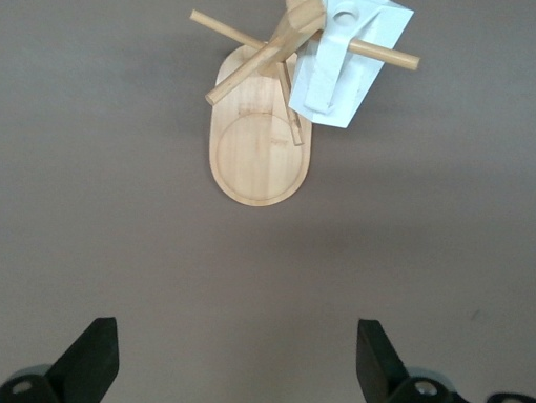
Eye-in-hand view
The lateral move that lines the hand up with the rack at pixel (x=260, y=143) is 0.6 cm right.
I need to move sideways to line up with the cup at pixel (x=350, y=57), and the move is 7.7 cm right.
Along where the gripper points, the separation between its tips and the cup at pixel (x=350, y=57) is 15.9 cm.
